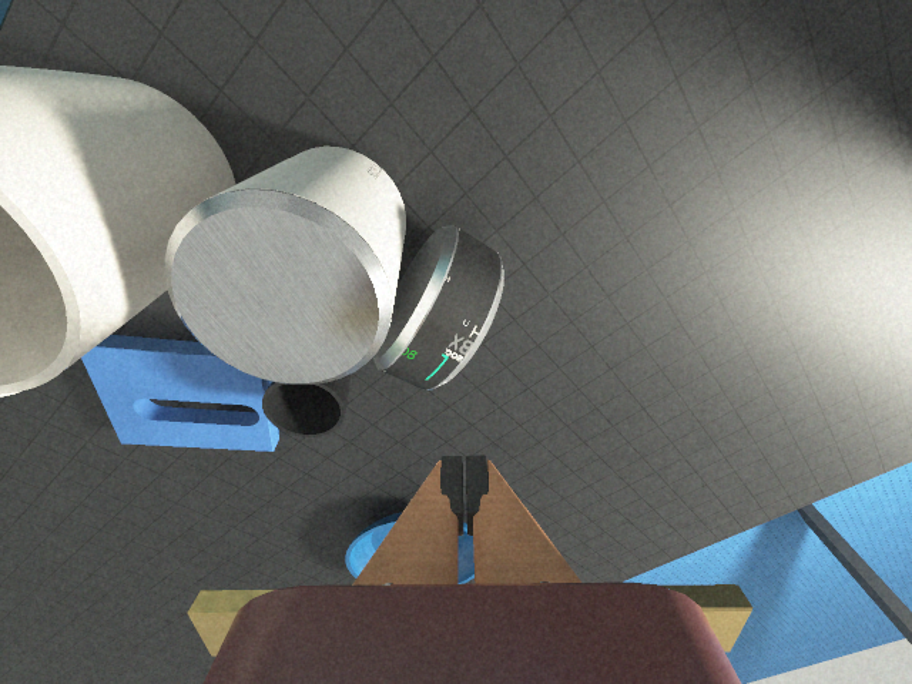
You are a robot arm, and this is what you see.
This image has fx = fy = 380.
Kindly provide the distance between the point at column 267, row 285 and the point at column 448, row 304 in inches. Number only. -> 2.8
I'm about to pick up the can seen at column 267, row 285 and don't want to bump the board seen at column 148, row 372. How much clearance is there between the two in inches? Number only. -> 2.9
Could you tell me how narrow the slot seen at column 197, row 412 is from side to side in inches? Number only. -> 0.8
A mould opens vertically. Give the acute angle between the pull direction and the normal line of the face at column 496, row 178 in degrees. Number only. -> 0
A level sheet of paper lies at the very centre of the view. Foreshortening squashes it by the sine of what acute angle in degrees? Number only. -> 56
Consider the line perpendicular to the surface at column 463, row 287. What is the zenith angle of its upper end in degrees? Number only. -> 44
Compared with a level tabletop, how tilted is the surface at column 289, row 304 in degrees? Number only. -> 0
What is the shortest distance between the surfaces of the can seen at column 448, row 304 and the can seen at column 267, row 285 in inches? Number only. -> 0.4
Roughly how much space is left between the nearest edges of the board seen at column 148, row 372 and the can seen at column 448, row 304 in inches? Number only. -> 3.5
